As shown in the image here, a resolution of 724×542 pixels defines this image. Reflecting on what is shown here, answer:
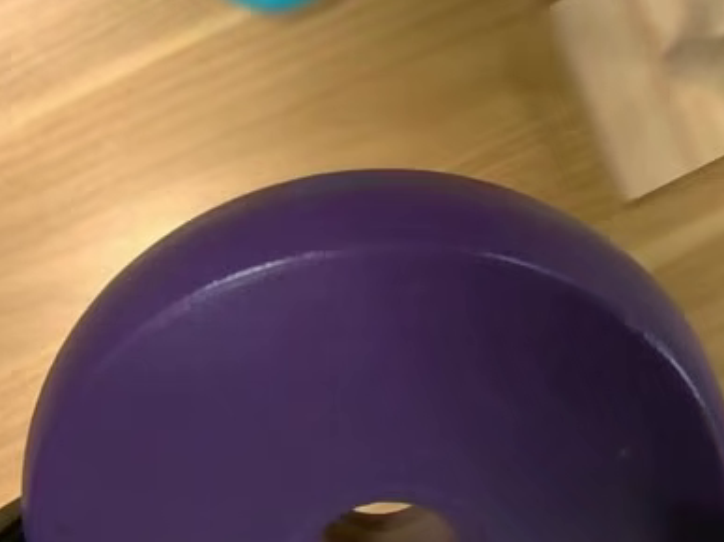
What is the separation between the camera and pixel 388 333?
6.3 cm

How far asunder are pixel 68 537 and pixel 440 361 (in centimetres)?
4.0

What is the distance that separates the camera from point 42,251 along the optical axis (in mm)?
298

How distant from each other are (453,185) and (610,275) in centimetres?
1.7

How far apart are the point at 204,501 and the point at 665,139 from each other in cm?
26.6

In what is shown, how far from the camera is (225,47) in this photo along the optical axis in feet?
0.936

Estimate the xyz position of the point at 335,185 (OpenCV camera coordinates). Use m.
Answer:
(-0.002, -0.008, 0.070)

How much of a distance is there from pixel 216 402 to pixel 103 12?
0.835ft

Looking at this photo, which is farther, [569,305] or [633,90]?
[633,90]

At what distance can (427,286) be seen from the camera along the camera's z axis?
0.202 feet

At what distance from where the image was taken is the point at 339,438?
2.61 inches

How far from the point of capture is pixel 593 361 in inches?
2.54

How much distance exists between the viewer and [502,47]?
0.294 meters

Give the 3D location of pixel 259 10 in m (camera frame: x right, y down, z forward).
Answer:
(-0.040, -0.100, 0.283)

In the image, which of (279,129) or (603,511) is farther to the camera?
(279,129)

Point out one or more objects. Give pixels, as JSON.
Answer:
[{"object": "large purple plastic ring", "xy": [380, 318]}]

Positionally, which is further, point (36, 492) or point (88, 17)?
point (88, 17)

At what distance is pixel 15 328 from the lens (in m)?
0.304
